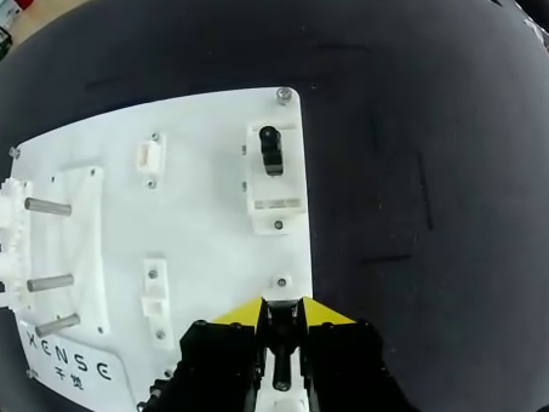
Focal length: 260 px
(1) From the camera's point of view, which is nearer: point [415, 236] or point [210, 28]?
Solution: Point [415, 236]
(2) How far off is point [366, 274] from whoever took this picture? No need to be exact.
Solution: ~149mm
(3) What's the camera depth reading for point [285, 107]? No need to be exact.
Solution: ~153mm
